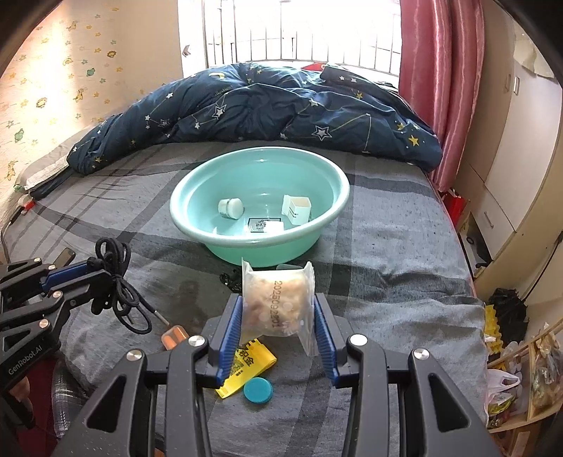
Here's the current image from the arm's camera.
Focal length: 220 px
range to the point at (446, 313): 20.8 centimetres
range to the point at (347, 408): 17.0 centimetres
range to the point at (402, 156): 52.0 centimetres
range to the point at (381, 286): 28.1 centimetres
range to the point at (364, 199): 42.5 centimetres
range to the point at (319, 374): 20.3 centimetres
